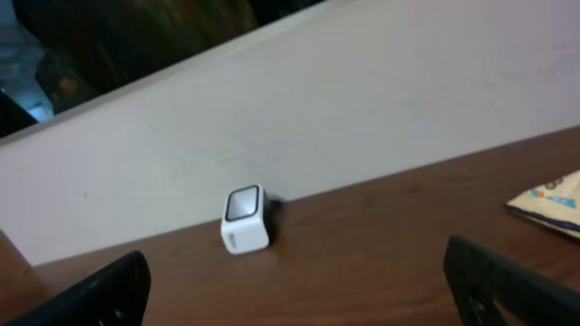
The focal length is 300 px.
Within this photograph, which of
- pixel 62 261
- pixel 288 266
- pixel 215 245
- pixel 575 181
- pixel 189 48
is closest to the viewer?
pixel 575 181

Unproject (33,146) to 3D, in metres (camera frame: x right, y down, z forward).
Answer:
(-0.647, -0.040, 0.743)

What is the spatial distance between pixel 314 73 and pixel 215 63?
202mm

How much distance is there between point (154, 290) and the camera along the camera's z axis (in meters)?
0.558

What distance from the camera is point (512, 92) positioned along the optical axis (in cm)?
53.7

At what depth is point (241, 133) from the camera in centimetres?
64.5

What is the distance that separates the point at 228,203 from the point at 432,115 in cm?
44.1

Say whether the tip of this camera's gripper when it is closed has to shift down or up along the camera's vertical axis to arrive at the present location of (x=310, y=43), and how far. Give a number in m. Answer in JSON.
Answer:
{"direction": "up", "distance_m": 0.259}

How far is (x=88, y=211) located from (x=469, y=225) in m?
0.891

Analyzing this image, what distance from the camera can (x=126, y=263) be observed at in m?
0.084

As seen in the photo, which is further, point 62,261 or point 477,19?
point 62,261

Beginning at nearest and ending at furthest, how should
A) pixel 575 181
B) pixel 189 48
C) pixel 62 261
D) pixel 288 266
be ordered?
pixel 575 181, pixel 288 266, pixel 189 48, pixel 62 261

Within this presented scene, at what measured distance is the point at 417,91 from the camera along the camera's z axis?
55.9 cm

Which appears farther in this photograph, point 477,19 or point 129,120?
point 129,120

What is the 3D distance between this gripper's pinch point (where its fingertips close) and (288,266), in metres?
0.418

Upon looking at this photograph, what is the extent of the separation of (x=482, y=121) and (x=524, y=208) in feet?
0.812

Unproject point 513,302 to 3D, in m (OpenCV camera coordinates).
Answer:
(0.051, 0.032, 0.066)

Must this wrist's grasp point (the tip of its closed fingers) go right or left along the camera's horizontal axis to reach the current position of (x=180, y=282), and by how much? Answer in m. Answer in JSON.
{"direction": "left", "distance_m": 0.201}

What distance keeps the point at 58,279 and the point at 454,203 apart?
932mm

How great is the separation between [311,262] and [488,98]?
446 millimetres

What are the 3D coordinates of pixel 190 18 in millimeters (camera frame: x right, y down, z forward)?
(-222, -329, 671)

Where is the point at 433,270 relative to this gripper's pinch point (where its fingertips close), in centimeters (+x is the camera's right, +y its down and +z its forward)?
(19.2, 10.7, 28.8)

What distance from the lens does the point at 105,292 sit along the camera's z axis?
0.073 metres

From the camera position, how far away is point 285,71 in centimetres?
58.2

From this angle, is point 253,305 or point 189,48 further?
point 189,48

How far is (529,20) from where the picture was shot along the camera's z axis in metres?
0.490

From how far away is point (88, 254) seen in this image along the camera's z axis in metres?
0.831
